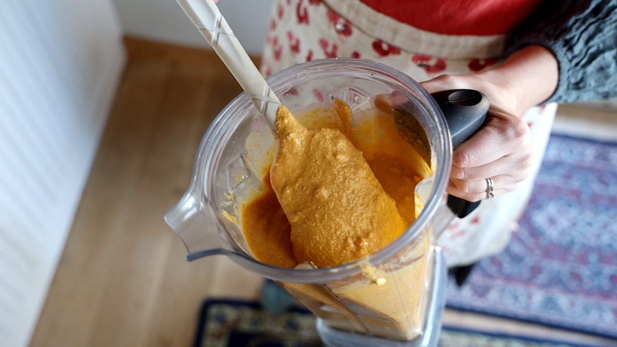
Verify: width of the blender pitcher @ (355, 282) > 7 cm? Yes or no?
Yes
Camera distance of the blender pitcher @ (355, 282) (centimeters)? Leave out the unit.
45.2
